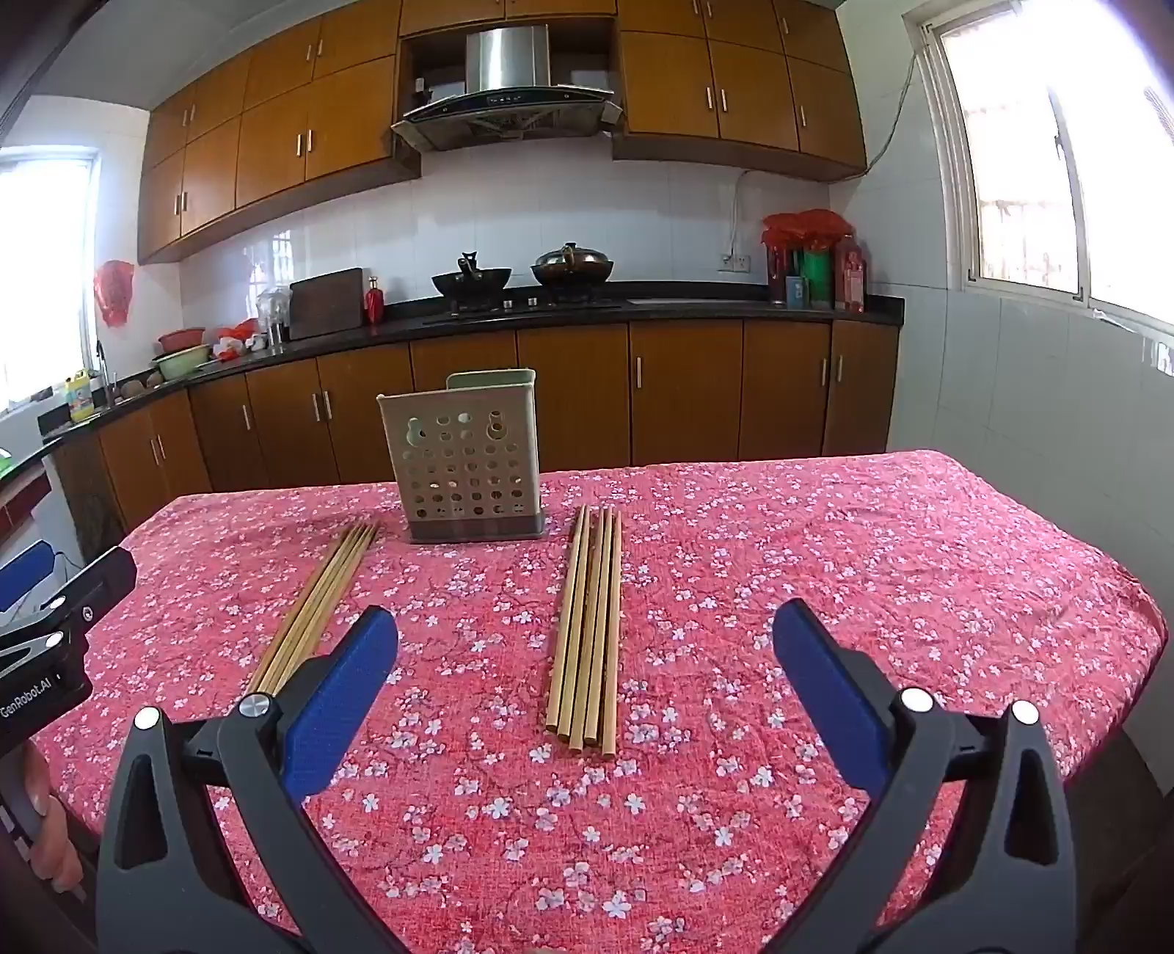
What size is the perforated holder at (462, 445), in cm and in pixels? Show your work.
True size ≈ 15.7 cm
Opposite edges: (455, 373), (466, 541)
Size in pixels = √((466 - 455)² + (541 - 373)²) = 168 px
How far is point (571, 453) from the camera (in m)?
1.65
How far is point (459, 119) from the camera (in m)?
1.31
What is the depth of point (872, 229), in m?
1.54
